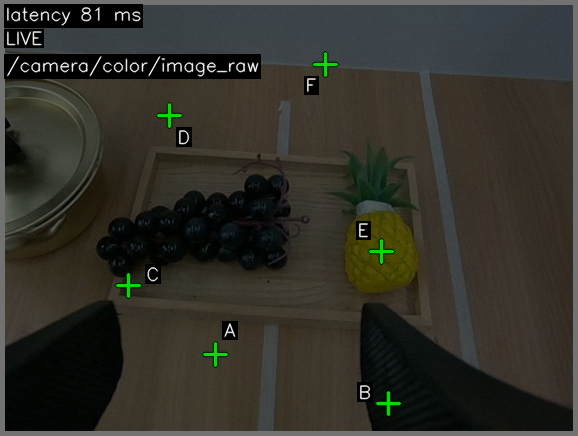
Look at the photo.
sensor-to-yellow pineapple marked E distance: 13.1 inches
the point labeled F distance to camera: 20.2 inches
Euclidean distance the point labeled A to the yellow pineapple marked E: 6.2 inches
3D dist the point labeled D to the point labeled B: 17.3 inches
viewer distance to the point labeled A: 14.1 inches
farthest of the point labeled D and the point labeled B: the point labeled D
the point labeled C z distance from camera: 14.7 inches
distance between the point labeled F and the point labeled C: 13.0 inches
